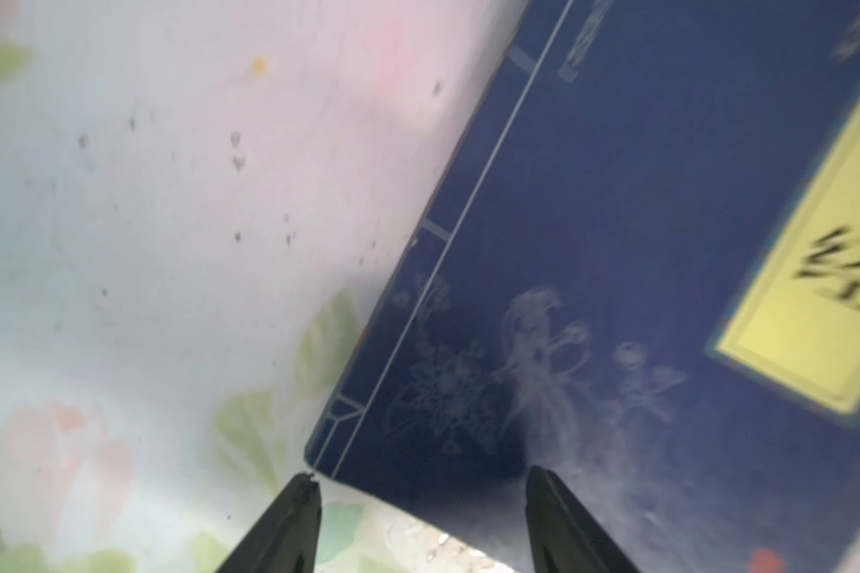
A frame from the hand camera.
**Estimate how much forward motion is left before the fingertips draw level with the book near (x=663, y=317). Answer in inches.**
0.8 in.

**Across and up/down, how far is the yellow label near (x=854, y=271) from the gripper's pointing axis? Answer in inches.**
Shift 4.4 in right and 1.8 in up.

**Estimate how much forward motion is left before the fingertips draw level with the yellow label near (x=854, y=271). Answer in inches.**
0.9 in.

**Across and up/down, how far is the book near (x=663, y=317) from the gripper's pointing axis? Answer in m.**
Shift 0.066 m right and 0.033 m up.

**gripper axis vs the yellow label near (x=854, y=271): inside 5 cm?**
No

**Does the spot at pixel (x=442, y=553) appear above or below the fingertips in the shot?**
The spot at pixel (x=442, y=553) appears below the fingertips in the shot.

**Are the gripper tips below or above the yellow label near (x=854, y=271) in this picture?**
The gripper tips appear below the yellow label near (x=854, y=271) in the picture.

